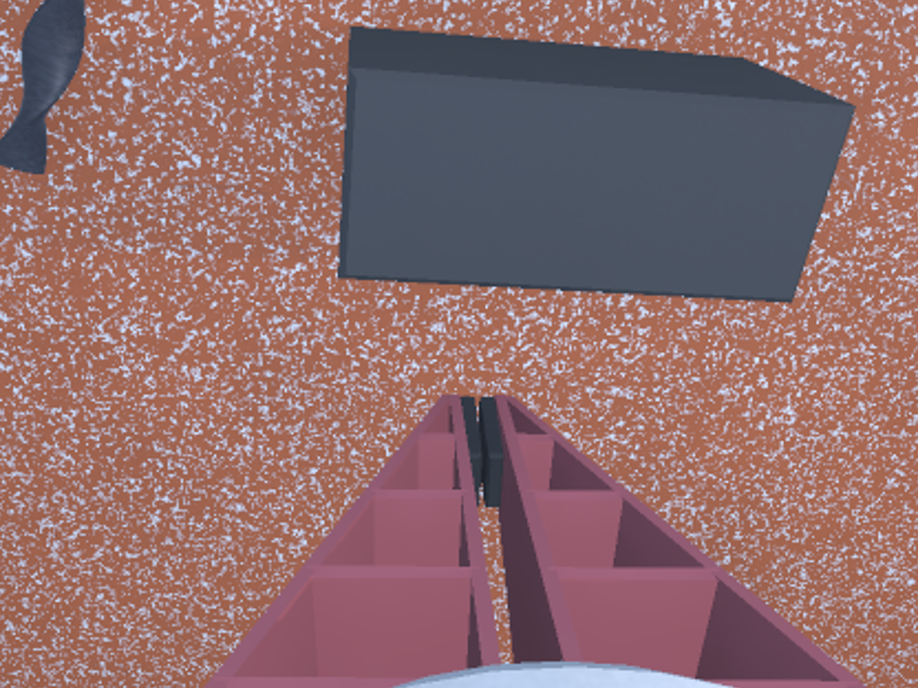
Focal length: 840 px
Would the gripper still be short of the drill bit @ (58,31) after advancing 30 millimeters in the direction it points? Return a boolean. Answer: True
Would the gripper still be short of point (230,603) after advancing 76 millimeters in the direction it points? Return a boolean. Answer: False
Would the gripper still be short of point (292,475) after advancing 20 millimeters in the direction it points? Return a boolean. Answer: True
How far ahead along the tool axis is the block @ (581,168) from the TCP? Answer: 1.1 centimeters.
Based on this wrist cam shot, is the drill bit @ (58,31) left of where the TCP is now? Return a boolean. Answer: True
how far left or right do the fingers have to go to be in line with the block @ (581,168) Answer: Right 1.6 centimeters.
